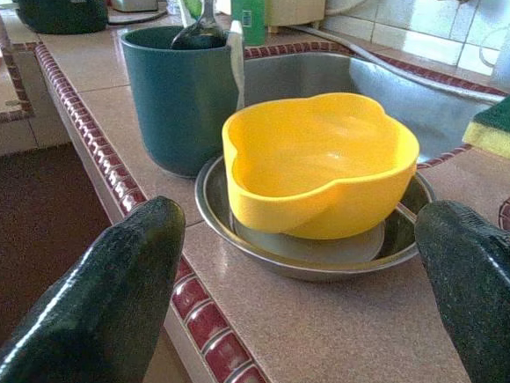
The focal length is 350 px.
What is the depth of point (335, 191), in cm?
15.6
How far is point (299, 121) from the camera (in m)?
0.24
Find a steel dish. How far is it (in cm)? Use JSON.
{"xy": [287, 253], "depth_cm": 18.3}
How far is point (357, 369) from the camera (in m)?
0.15
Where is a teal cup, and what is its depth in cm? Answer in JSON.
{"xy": [183, 97], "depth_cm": 22.8}
